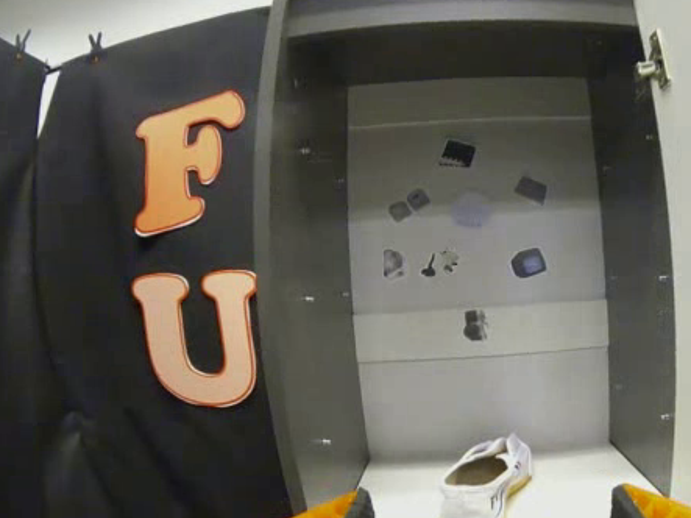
If you stretched a string from the surface at (91, 412) straight to the surface at (415, 95), how long would it be, in millimeters?
999
How much more distant than the surface at (323, 172) is the surface at (507, 144), in millimeters?
92
Roughly how far is the shoe cabinet seen at (311, 325) from the surface at (92, 445) in the actual scene, in millimeters?
838
Is the distance from the camera to the surface at (91, 412) smaller than the distance from the camera to the shoe cabinet seen at (311, 325)? (Y/N)
N
How far is the surface at (92, 445) from where the picture was taken, in millimeters?
994
Can you tell me which is farther away, the surface at (415, 95) or the surface at (613, 450)?
surface at (415, 95)
